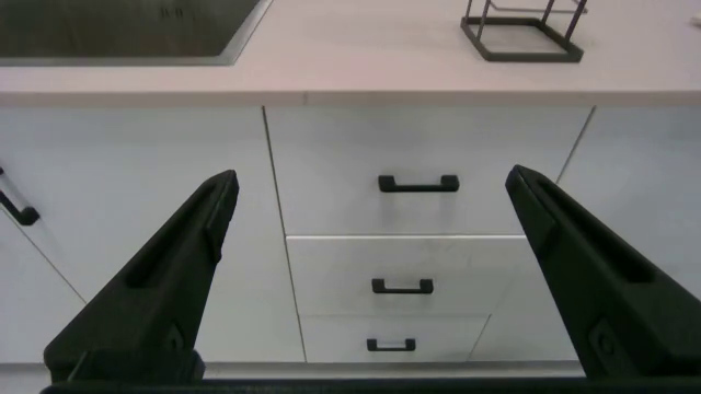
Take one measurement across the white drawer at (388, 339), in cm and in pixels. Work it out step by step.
True span ≈ 35.9 cm
Edge pixels: (305, 340), (477, 339)
Span in pixels = √((477 − 305)² + (340 − 339)²) = 172 px
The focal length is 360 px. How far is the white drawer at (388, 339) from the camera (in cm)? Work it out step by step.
Depth = focal length × true span ÷ span in pixels = 360 × 35.9 ÷ 172 = 75.1 cm
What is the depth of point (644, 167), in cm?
43.2
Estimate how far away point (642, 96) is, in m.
0.365
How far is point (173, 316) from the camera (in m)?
0.081
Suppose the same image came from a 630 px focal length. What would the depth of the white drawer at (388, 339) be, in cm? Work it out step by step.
Depth = focal length × true span ÷ span in pixels = 630 × 35.9 ÷ 172 = 131.5 cm
